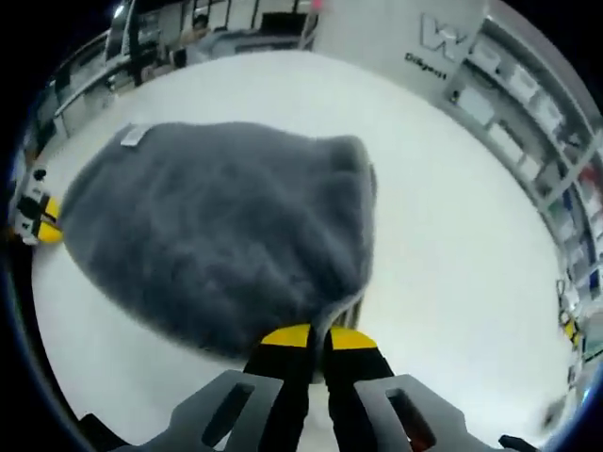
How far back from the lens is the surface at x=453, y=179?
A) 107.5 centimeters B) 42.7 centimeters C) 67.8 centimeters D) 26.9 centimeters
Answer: D)
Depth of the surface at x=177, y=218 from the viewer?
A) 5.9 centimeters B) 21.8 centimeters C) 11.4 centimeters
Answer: C)
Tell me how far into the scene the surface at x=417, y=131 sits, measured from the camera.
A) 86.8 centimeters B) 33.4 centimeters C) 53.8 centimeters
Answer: B)
